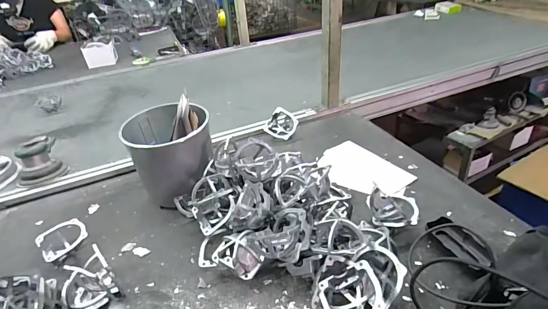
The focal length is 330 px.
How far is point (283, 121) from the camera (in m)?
0.924
